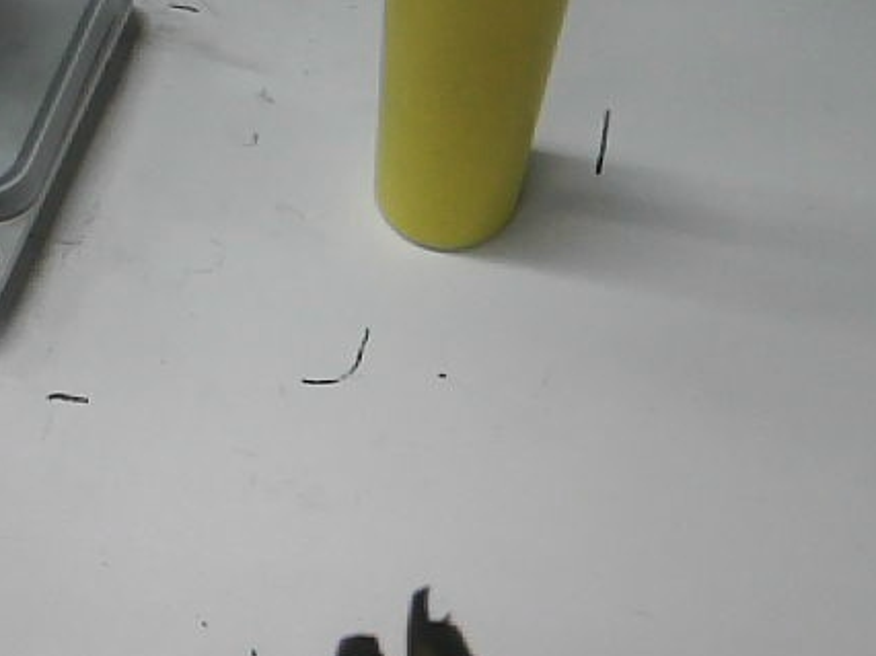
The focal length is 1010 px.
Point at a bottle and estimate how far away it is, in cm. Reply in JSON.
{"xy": [469, 40], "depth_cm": 34.3}
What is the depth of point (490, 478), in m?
0.390
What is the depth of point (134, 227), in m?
0.433
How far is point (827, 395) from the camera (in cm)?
41.2
